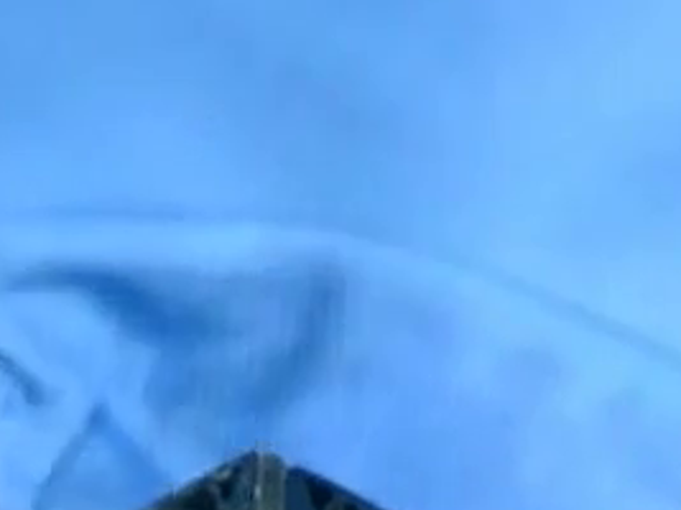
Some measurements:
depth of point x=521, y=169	13 cm
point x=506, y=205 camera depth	13 cm
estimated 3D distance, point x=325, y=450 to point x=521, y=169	4 cm
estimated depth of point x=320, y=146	13 cm
